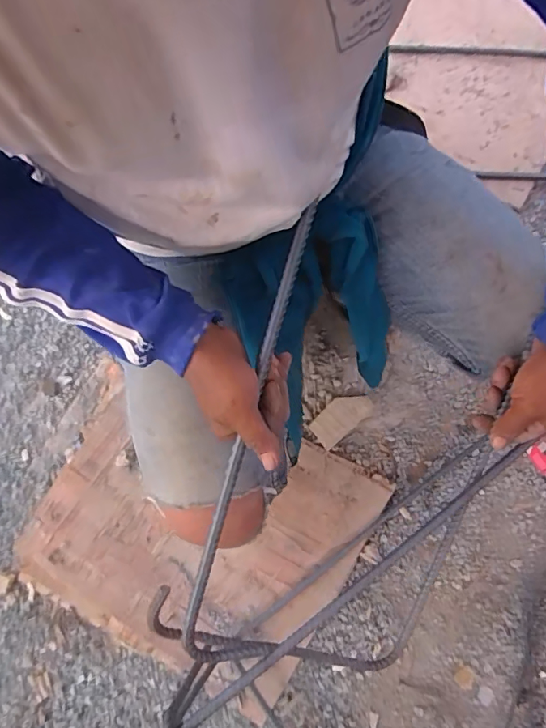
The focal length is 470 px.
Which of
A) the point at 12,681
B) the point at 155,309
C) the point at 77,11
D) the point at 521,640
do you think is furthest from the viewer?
the point at 12,681

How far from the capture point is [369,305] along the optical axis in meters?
0.499

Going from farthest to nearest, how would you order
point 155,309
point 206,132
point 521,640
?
point 521,640
point 155,309
point 206,132

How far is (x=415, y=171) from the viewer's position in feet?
1.574

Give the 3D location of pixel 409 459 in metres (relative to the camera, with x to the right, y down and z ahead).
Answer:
(0.223, 0.157, 0.721)

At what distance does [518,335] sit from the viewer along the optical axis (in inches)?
17.52

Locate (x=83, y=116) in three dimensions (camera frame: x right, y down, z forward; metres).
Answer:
(-0.088, -0.116, 0.249)

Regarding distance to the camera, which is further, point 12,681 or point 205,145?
point 12,681

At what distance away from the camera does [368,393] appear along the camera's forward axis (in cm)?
76.0

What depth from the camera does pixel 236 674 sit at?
645mm

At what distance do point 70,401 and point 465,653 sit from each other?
756mm

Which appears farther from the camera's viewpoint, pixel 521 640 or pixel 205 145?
pixel 521 640

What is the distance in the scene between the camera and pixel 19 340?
884 millimetres

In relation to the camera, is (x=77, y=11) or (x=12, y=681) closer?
(x=77, y=11)

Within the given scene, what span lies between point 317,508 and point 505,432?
356 mm

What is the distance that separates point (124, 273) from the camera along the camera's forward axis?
0.394m

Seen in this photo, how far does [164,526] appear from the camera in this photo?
0.719 meters

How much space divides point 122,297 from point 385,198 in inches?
10.77

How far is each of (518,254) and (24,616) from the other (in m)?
0.844

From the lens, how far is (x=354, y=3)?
0.241 meters

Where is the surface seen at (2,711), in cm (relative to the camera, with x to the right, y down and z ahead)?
(-39.7, 52.0, 68.8)

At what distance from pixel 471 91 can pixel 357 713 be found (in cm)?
106.1

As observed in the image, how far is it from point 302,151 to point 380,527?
0.561 meters
